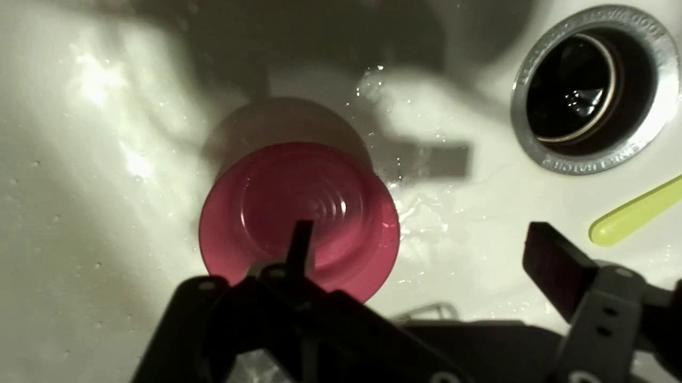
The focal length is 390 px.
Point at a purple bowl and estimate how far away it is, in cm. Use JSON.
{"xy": [335, 223], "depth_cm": 25.4}
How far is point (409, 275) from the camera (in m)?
0.303
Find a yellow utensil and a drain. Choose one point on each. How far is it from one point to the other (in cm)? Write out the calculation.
Yellow utensil: at (639, 213), depth ≈ 28.5 cm
Drain: at (565, 159), depth ≈ 28.0 cm
Difference in the image plane ≈ 6.9 cm
Depth difference = 28.5 − 28.0 = 0.5 cm
Total distance = √(difference in the image plane² + depth difference²) = √(6.9² + 0.5²) = 6.9 cm
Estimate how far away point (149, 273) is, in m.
0.270
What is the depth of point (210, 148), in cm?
26.1
